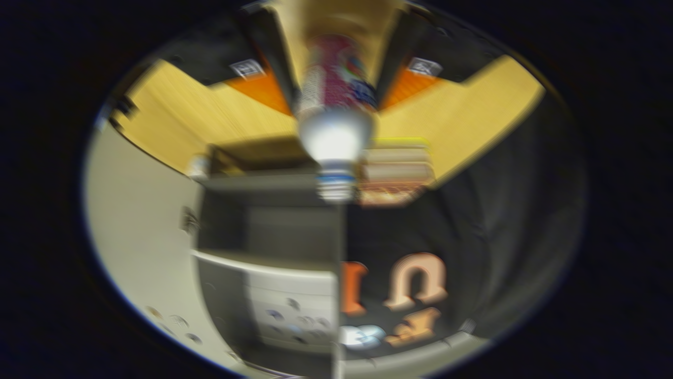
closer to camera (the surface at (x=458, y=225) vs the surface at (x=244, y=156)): The surface at (x=244, y=156).
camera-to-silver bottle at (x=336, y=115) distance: 9.2 cm.
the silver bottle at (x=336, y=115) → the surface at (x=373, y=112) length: 3.1 cm.
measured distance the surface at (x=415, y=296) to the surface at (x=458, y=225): 48.0 cm.
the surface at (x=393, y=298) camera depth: 58.8 cm.
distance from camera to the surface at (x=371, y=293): 60.2 cm.
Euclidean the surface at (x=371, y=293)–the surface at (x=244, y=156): 80.1 cm.
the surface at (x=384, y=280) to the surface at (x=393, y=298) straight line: 13.5 cm.
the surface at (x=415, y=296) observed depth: 58.9 cm.
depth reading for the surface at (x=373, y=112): 10.6 cm.
